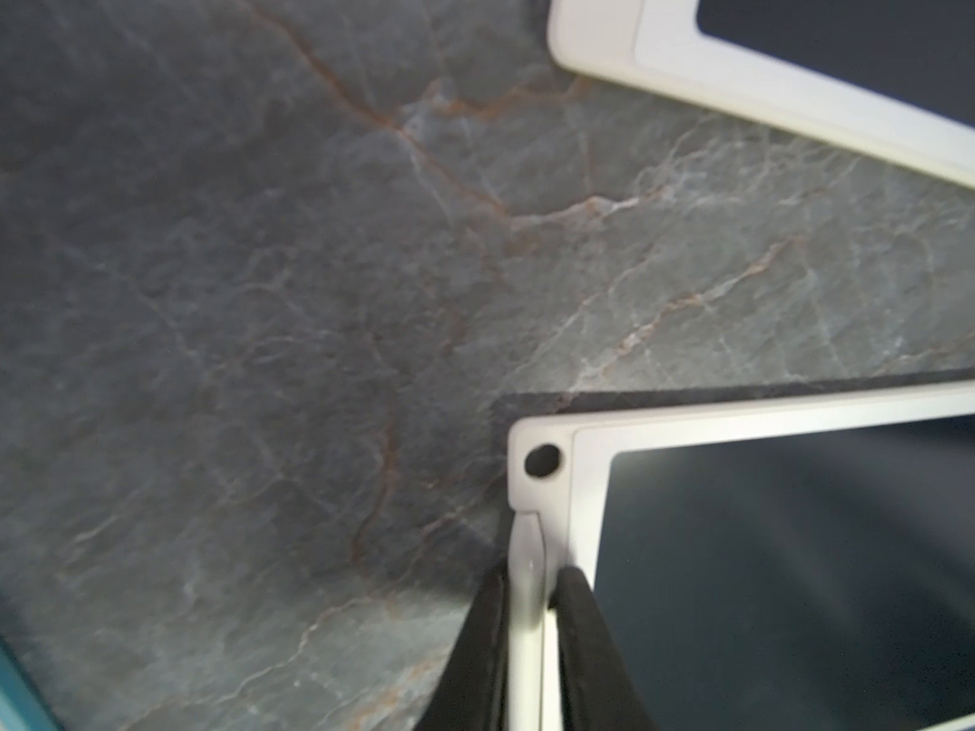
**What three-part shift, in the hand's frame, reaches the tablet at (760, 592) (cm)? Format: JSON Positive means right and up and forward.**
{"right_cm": 6.3, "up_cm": -1.2, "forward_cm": 0.8}

